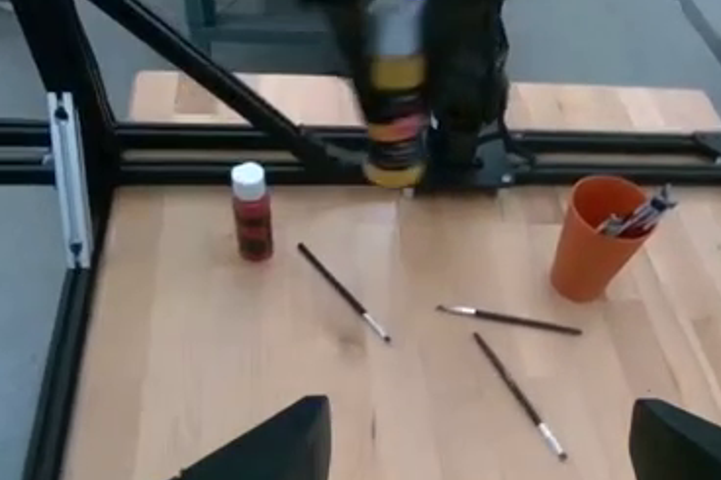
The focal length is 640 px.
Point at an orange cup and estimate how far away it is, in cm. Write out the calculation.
Position in the image: (590, 259)
Endpoints: (587, 300), (619, 179)
Size in pixels = √((619 - 587)² + (300 - 179)²) = 125 px
Actual size ≈ 11.9 cm
Depth = focal length · actual size / size in pixels = 640 · 11.9 / 125 = 60.9 cm
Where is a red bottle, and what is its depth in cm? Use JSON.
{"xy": [249, 196], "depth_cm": 54.6}
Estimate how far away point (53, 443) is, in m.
0.482
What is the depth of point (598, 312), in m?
0.635
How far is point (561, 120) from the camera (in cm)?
80.0
